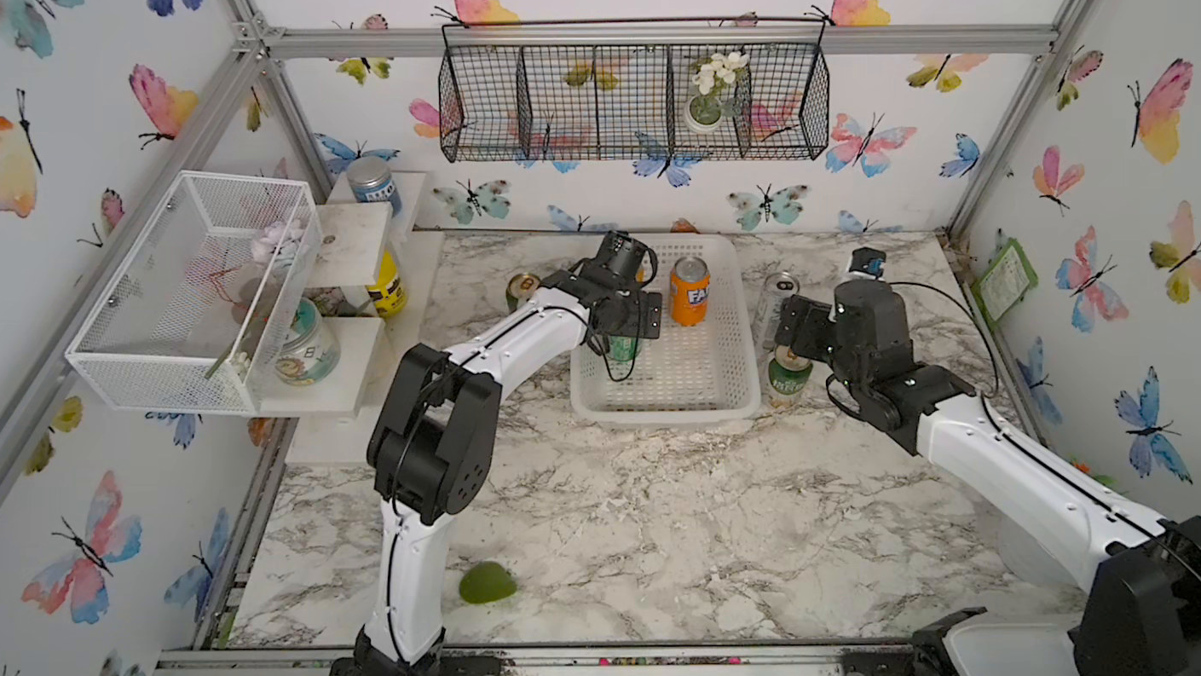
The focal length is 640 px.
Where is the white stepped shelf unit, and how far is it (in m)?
(402, 232), 1.021 m
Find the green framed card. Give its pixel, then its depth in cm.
(1011, 274), 110.3 cm
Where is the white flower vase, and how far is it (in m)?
(718, 80), 0.909 m
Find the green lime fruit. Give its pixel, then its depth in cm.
(493, 578), 82.1 cm
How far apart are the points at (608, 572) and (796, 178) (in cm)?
73.8
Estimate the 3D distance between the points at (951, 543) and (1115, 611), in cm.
48.1
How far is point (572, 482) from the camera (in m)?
0.922
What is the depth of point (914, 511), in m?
0.894
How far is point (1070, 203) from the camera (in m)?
0.969
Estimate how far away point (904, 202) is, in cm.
120.0
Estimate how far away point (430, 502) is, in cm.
54.4
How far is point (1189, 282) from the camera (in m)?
0.754
